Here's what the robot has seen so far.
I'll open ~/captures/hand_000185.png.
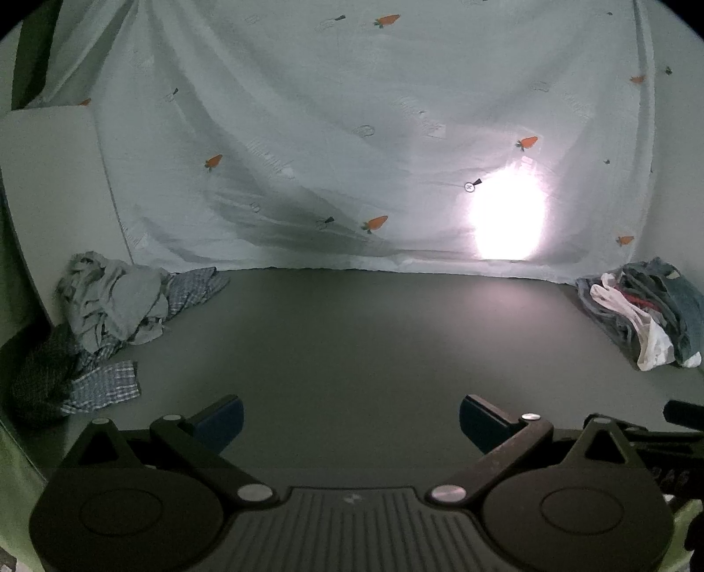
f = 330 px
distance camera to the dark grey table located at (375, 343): 65.8 cm
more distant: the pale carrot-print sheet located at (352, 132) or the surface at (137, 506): the pale carrot-print sheet located at (352, 132)
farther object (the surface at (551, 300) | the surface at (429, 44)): the surface at (551, 300)
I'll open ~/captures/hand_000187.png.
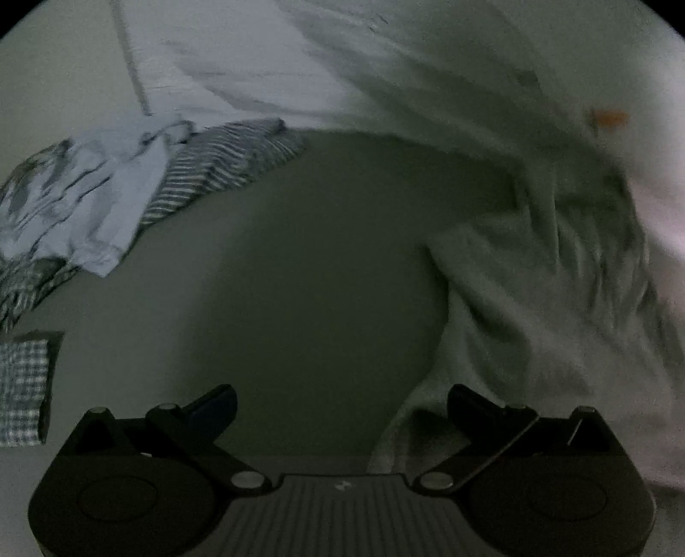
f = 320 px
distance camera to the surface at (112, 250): 25.5 cm
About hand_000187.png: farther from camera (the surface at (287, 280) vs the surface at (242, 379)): the surface at (287, 280)
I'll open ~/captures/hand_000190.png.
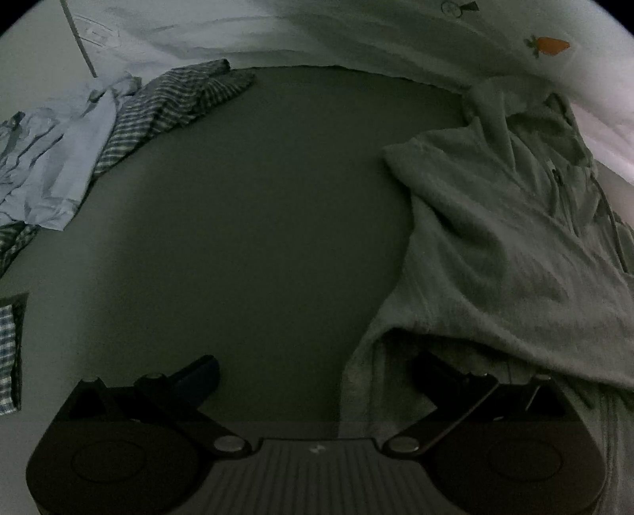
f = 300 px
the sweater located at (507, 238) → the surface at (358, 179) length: 12.1 cm
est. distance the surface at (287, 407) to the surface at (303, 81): 38.6 cm
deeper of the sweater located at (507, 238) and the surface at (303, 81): the surface at (303, 81)
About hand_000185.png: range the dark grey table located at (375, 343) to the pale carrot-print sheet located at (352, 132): 53.5 cm
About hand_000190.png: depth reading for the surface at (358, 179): 22.0 cm
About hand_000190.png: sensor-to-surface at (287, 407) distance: 13.8 cm
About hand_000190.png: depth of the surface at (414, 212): 18.7 cm
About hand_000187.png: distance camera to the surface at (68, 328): 21.2 cm
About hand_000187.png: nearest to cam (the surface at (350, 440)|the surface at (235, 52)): the surface at (350, 440)
